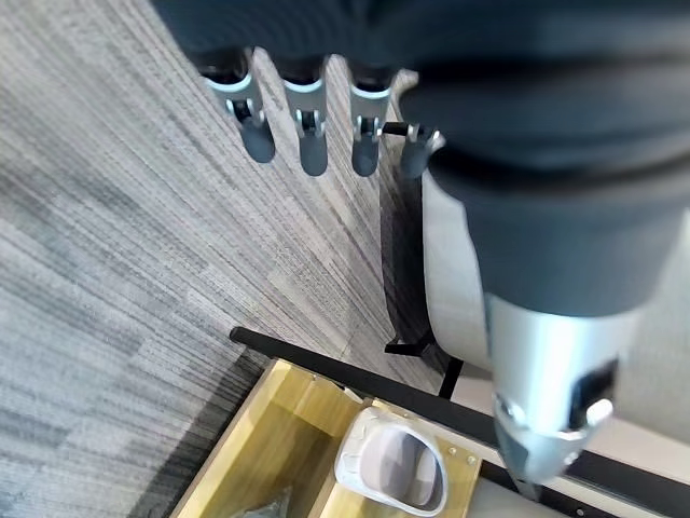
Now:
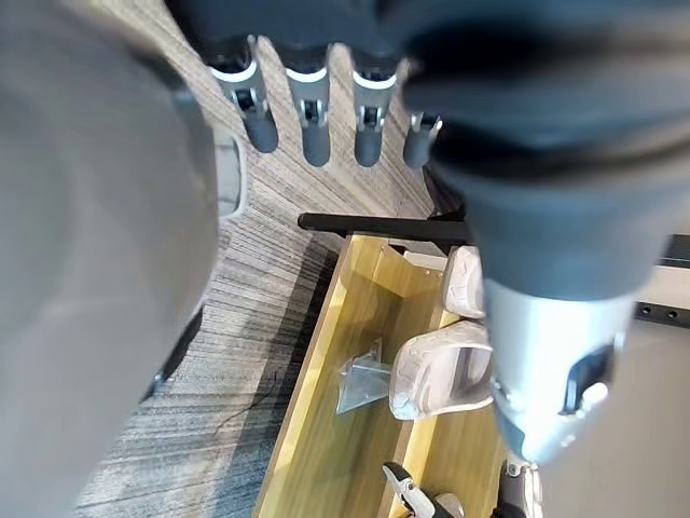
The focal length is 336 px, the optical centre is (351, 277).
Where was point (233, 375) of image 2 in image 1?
[93, 505]
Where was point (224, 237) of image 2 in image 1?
[134, 343]
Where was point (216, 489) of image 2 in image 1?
out of view
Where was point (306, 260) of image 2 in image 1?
[229, 377]
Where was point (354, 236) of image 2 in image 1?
[278, 364]
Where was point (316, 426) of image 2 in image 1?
out of view
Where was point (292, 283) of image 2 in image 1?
[204, 401]
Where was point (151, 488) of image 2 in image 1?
out of view
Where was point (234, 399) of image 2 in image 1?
out of view
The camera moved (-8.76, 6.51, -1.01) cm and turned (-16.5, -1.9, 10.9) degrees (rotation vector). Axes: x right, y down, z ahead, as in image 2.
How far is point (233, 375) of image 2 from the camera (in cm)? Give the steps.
Same point in image 1: (93, 505)
Lens distortion: small
With the camera's turn undone = (93, 505) rotated by (16.5, 1.9, -10.9) degrees = (177, 416)
Parallax in x = 177 - 233 = -56 px
Pixels from centre = 177 - 351 = -174 px
Depth = (focal length * move right - pixels from centre * move ahead) / parallax = (336 * (-8.76) - (-174) * (-1.01)) / (-56) = (-2943.36 - 175.74) / (-56) = -3119.1 / (-56) = 55.7 cm
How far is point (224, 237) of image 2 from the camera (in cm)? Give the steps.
Same point in image 1: (134, 343)
Lens distortion: small
With the camera's turn undone = (134, 343) rotated by (16.5, 1.9, -10.9) degrees = (162, 282)
Parallax in x = 162 - 224 = -62 px
Pixels from centre = 162 - 351 = -189 px
Depth = (focal length * move right - pixels from centre * move ahead) / parallax = (336 * (-8.76) - (-189) * (-1.01)) / (-62) = (-2943.36 - 190.89) / (-62) = -3134.25 / (-62) = 50.6 cm
